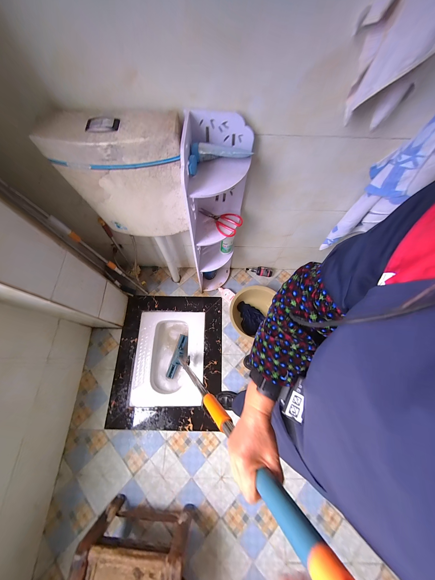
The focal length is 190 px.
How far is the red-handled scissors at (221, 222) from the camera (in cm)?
81.5
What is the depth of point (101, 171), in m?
0.58
